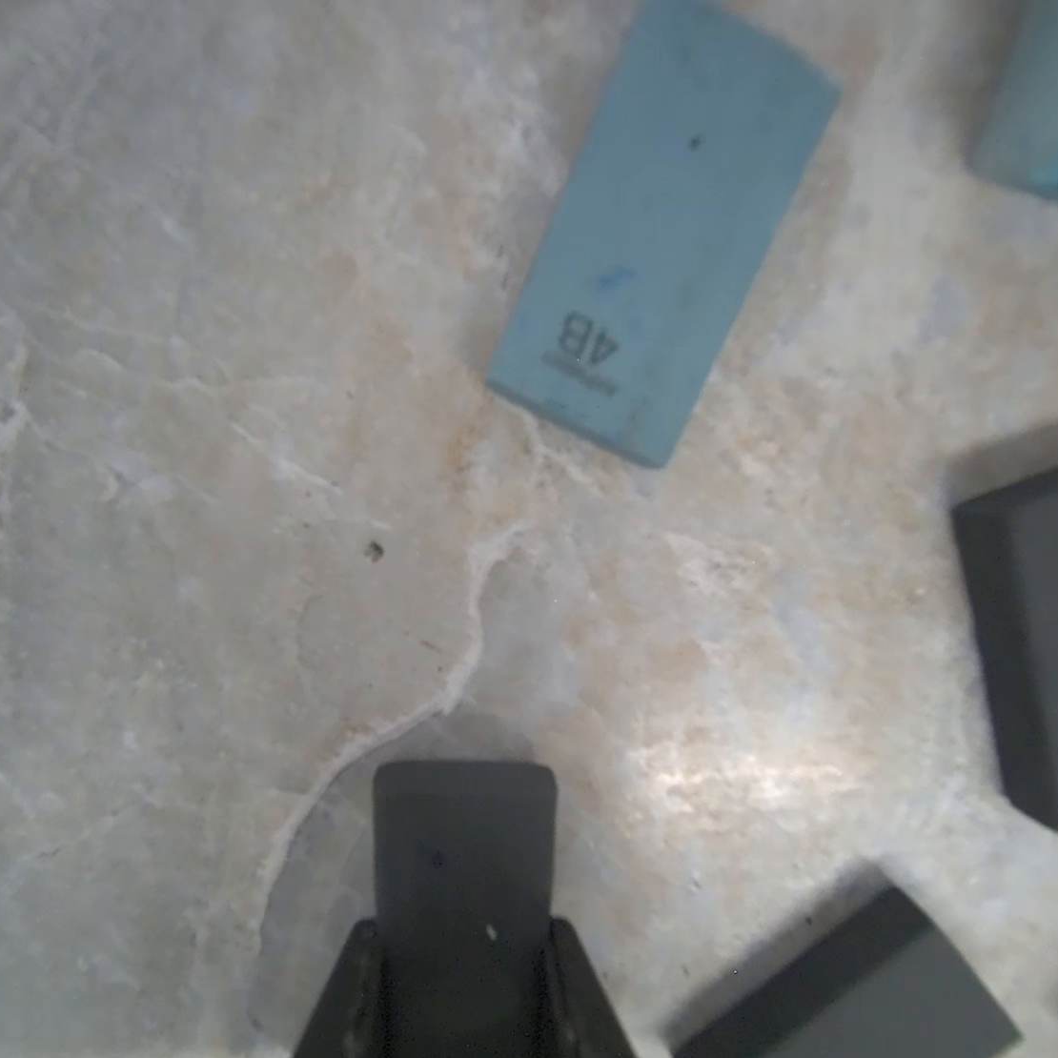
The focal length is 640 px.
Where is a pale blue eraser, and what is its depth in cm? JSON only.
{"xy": [716, 109], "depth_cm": 7.1}
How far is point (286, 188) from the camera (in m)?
0.081
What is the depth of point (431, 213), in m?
0.081
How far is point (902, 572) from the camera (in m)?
0.090
